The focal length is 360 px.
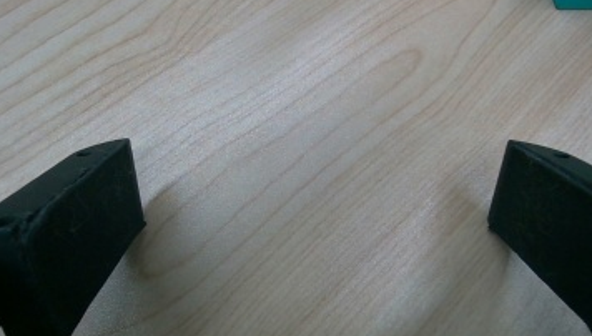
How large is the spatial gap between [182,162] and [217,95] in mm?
23

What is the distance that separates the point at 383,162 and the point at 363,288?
0.114 ft

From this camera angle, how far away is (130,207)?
0.076 m

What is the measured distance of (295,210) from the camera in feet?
0.315

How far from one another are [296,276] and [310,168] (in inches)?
1.15

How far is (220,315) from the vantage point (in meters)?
0.086

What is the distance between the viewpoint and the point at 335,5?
0.123 metres

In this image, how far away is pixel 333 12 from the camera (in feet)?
0.399

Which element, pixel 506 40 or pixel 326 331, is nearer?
pixel 326 331

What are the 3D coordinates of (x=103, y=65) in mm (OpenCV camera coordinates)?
(-60, -32, 112)

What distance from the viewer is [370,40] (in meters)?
0.117

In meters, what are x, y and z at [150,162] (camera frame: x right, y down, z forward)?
(-0.041, -0.002, 0.100)

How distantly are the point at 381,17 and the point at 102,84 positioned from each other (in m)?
0.092

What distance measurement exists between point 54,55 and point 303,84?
0.080 m

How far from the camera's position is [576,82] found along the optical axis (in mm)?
113

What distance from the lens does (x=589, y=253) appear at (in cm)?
6.2

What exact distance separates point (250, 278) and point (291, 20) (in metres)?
0.083

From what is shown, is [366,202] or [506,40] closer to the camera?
[366,202]

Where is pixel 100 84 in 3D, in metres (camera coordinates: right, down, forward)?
(-0.060, -0.026, 0.110)

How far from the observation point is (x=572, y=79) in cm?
11.3

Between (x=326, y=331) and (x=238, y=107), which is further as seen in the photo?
(x=238, y=107)
